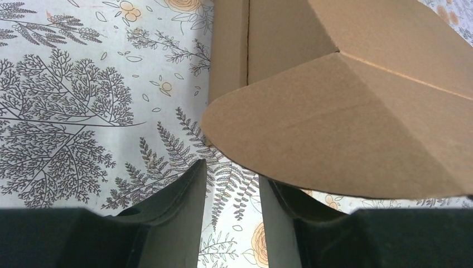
forward gap from the jaw tips along the gripper's axis to the sheet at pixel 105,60: 7.6cm
the cardboard at pixel 347,122 separation from fingertips: 8.3cm
lateral gap from the gripper to the sheet: left by 9.6cm
